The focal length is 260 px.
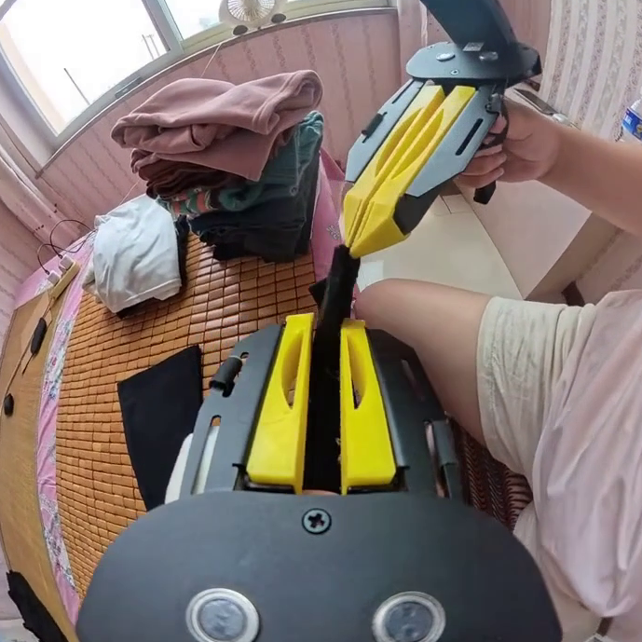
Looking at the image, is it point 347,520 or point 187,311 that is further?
point 187,311

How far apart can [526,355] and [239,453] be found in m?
0.359

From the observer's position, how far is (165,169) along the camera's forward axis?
392 millimetres

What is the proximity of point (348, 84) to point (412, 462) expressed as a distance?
1.288m

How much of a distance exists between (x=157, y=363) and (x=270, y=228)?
0.404 metres

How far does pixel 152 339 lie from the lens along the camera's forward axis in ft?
1.916

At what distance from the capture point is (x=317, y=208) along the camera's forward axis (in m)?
0.609

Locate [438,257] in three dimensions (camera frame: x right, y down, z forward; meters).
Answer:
(0.535, -0.287, 1.107)

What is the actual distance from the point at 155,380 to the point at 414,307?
1.884 feet

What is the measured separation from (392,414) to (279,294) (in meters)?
0.492

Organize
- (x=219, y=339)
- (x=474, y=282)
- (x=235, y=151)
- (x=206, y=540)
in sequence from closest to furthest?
(x=206, y=540) → (x=235, y=151) → (x=219, y=339) → (x=474, y=282)

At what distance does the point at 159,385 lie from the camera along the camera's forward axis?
20.62 inches

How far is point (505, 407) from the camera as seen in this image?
294 millimetres

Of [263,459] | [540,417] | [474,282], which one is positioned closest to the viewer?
[263,459]

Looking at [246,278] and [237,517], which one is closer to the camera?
[237,517]

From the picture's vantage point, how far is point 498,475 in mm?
372

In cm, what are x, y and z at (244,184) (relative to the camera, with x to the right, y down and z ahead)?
(-14.1, -24.7, 43.2)

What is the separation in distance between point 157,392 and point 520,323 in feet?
2.287

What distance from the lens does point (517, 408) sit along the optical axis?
279mm

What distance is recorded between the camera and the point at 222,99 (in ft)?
0.977

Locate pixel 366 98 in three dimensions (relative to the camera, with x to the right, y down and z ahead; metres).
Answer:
(0.196, -0.980, 0.901)

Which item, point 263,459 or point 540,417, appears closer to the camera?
point 263,459

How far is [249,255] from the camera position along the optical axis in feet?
1.999
